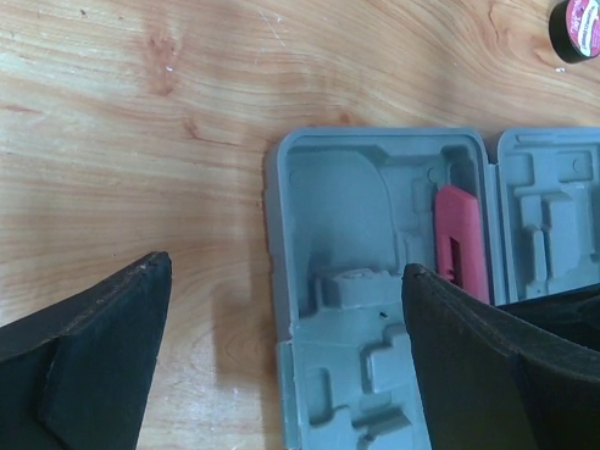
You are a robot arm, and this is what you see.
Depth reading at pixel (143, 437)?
approx. 18.9 centimeters
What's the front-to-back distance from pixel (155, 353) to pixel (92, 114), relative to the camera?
approx. 4.4 centimeters
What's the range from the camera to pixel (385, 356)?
approx. 22.5 centimeters
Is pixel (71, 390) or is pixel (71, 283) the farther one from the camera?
pixel (71, 283)
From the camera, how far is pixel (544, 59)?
approx. 31.0 centimeters
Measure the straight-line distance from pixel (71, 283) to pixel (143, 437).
approx. 6.8 centimeters
